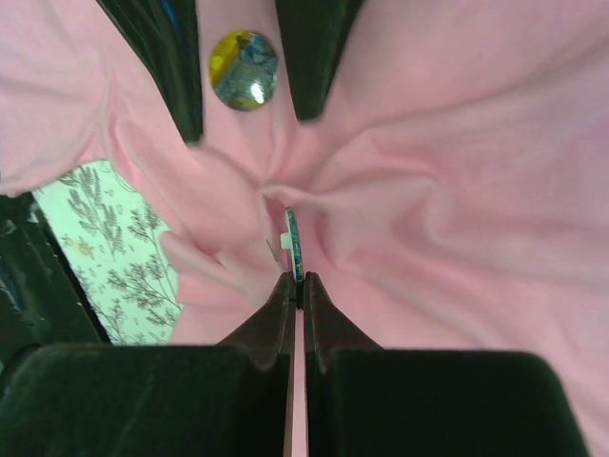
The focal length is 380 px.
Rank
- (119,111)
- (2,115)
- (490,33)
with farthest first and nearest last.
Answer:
1. (2,115)
2. (119,111)
3. (490,33)

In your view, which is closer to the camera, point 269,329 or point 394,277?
point 269,329

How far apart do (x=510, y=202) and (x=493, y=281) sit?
44 millimetres

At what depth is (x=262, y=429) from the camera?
2.02 inches

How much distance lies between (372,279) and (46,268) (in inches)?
10.35

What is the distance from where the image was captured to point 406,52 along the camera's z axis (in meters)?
0.194

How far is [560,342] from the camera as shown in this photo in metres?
0.204

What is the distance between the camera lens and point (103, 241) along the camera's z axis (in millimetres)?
278

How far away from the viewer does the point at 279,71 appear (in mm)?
211

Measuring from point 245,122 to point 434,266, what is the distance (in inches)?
5.45

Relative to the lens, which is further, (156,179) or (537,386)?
(156,179)

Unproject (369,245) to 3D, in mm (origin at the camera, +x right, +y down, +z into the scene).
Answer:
(36, 7, 209)

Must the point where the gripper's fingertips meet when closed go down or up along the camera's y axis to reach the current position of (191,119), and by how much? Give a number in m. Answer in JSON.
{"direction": "up", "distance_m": 0.057}

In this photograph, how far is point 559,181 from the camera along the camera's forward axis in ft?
0.615

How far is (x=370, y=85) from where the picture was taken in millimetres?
202

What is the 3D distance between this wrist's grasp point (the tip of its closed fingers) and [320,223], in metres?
0.047

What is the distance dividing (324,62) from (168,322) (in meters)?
0.218

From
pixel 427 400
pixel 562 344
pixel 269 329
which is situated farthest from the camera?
pixel 562 344

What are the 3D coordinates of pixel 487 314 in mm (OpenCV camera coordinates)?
(103, 46, 210)

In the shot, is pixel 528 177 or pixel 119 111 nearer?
pixel 528 177

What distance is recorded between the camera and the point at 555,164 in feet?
0.612

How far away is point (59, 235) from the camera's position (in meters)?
0.288

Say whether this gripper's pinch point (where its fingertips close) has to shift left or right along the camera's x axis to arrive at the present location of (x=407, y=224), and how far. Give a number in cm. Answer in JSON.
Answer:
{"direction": "right", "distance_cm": 5.7}

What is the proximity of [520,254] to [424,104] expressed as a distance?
9.4 centimetres

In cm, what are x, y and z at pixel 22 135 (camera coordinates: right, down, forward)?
(-20.8, -7.1, 27.2)

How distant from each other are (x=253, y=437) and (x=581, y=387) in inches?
9.19

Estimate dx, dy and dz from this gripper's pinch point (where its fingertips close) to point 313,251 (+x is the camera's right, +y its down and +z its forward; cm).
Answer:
(0.6, -0.9, 5.8)
